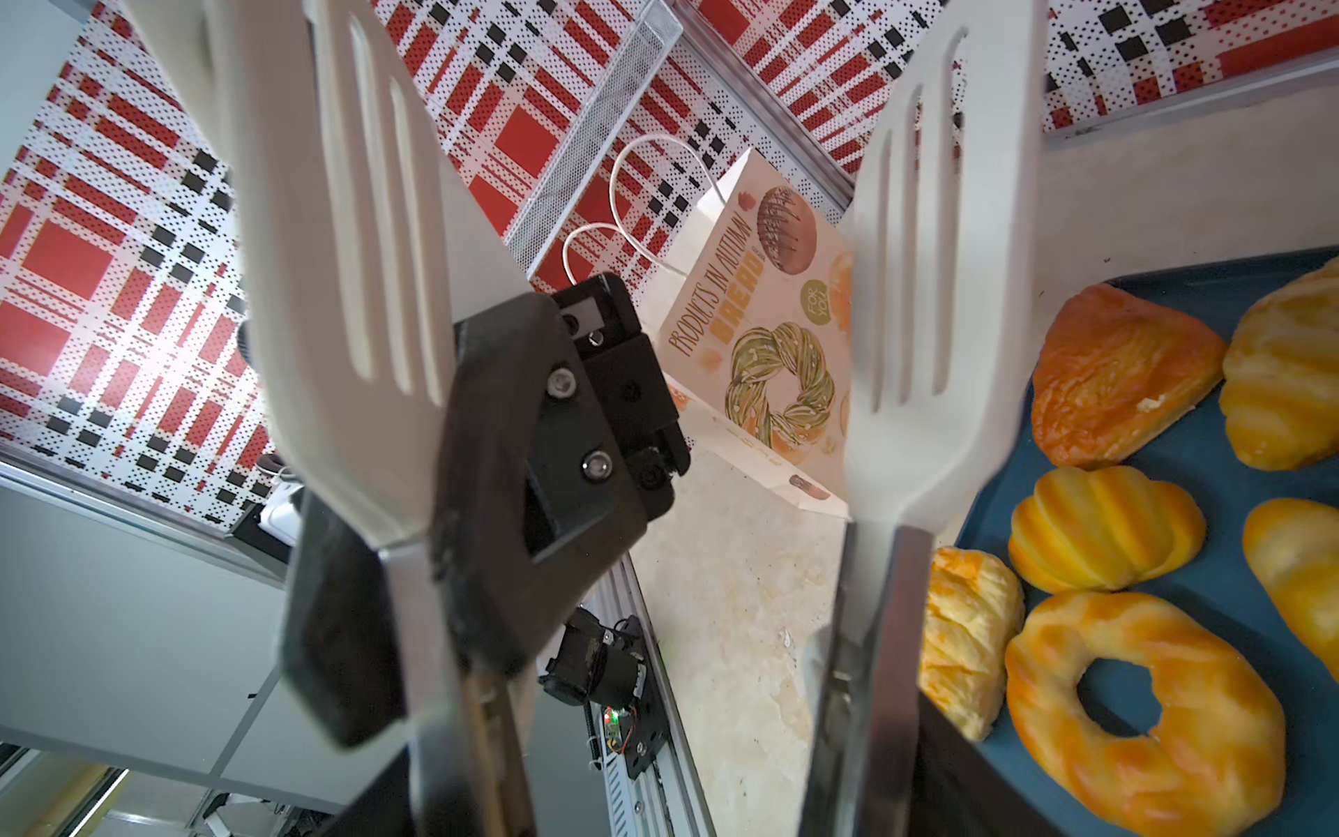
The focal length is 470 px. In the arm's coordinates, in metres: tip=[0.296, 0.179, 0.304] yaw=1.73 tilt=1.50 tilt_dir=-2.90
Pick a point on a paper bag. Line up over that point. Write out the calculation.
Paper bag: at (761, 326)
Going straight down, the gripper lands at: (673, 676)
Error right in the image ≈ -0.002 m
Error up in the image ≈ 0.310 m
Image right, in the arm's axes = (cos(yaw), sin(yaw)) = (cos(1.73), sin(1.73)) = (-0.159, 0.987)
Image up, in the arm's axes = (-sin(yaw), cos(yaw)) = (-0.987, -0.159)
Move = error right × image right + error up × image up = -0.002 × (-0.159, 0.987) + 0.310 × (-0.987, -0.159) = (-0.306, -0.051) m
Target = tip + move = (0.296, 0.179) + (-0.306, -0.051) = (-0.010, 0.128) m
Distance to move = √((-0.306)² + (-0.051)²) = 0.310 m
Lined up before moving (within 0.02 m)? 0.310 ≥ 0.02, so no
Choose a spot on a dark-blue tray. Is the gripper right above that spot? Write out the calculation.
Dark-blue tray: at (1188, 464)
Going straight down, the gripper lands at: (673, 676)
Error right in the image ≈ 0.137 m
Error up in the image ≈ 0.159 m
Image right, in the arm's axes = (cos(yaw), sin(yaw)) = (cos(1.73), sin(1.73)) = (-0.159, 0.987)
Image up, in the arm's axes = (-sin(yaw), cos(yaw)) = (-0.987, -0.159)
Move = error right × image right + error up × image up = 0.137 × (-0.159, 0.987) + 0.159 × (-0.987, -0.159) = (-0.179, 0.110) m
Target = tip + move = (0.296, 0.179) + (-0.179, 0.110) = (0.117, 0.289) m
Distance to move = √((-0.179)² + 0.110²) = 0.210 m
Lined up (within 0.02 m)? 0.210 ≥ 0.02, so no
